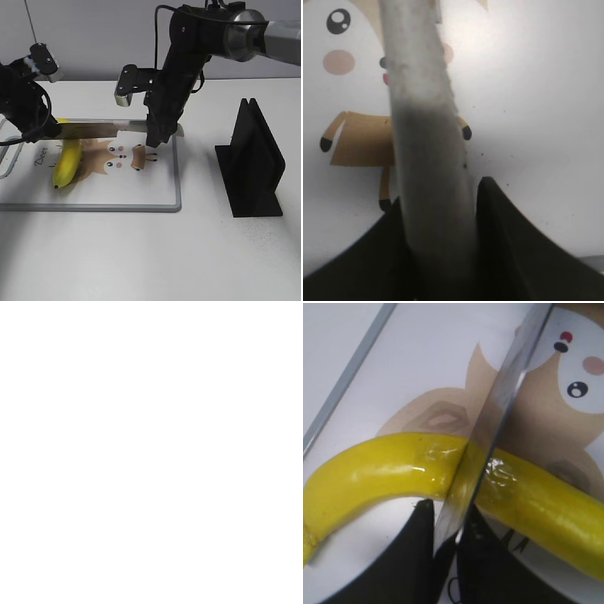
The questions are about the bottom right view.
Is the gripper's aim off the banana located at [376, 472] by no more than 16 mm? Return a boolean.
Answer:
false
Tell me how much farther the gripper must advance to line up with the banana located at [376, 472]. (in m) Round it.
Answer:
0.03 m or so.
